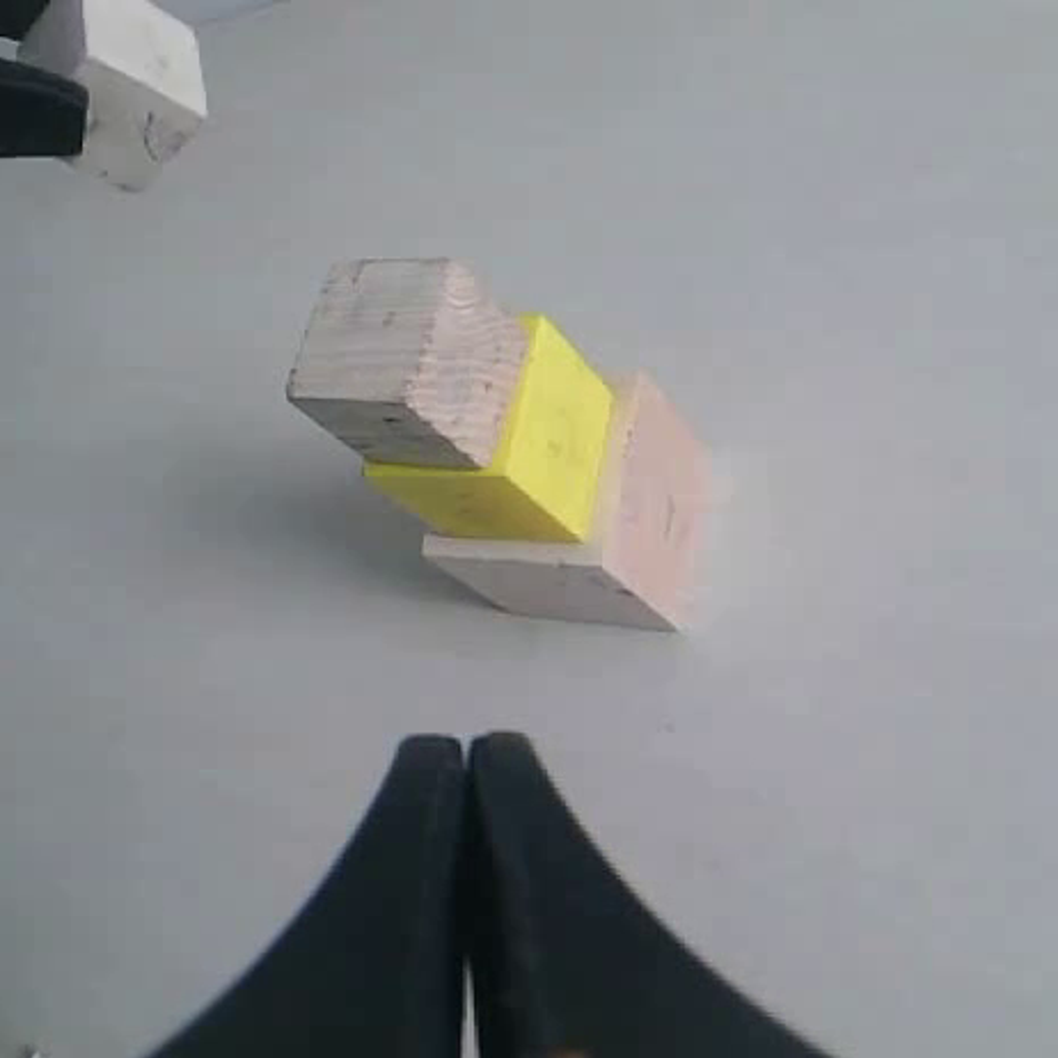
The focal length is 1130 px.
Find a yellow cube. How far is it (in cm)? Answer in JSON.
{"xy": [534, 493], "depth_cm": 37.1}
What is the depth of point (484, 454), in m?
0.36
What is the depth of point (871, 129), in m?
0.50
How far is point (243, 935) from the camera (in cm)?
51.1
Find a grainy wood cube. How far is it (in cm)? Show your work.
Position in the image: (406, 367)
Edges: (309, 326), (511, 394)
Size in the image = sqrt((511 - 309)**2 + (394 - 326)**2) = 213 px
Actual size ~ 6.7 cm
Depth = focal length * actual size / size in the image = 1130 * 6.7 / 213 = 35.5 cm
